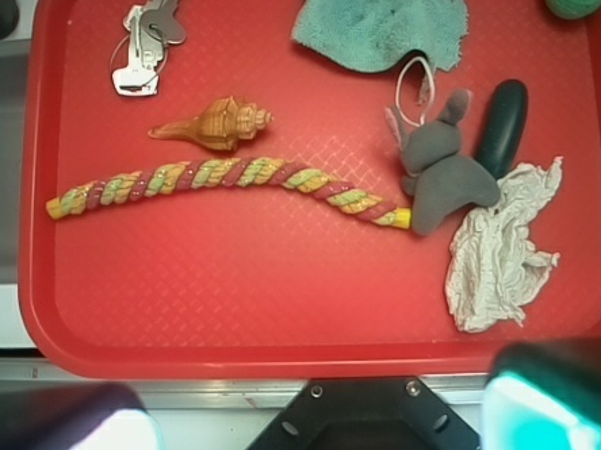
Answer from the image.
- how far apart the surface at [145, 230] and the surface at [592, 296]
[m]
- 0.313 m
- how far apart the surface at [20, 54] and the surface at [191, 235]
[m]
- 0.197 m
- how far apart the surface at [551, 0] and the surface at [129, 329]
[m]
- 0.376 m
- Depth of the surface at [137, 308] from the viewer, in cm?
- 30.4 cm
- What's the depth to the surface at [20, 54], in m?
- 0.340 m
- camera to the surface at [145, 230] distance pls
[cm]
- 31.1 cm
